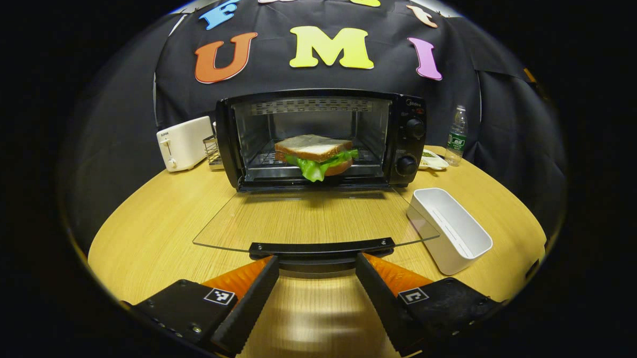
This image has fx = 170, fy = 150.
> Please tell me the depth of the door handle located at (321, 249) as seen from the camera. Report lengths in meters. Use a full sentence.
The distance between the lens and the door handle located at (321, 249) is 0.147 meters.
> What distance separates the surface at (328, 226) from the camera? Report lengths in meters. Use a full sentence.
The surface at (328, 226) sits 0.228 meters from the camera.
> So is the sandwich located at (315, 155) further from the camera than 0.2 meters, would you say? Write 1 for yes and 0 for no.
1
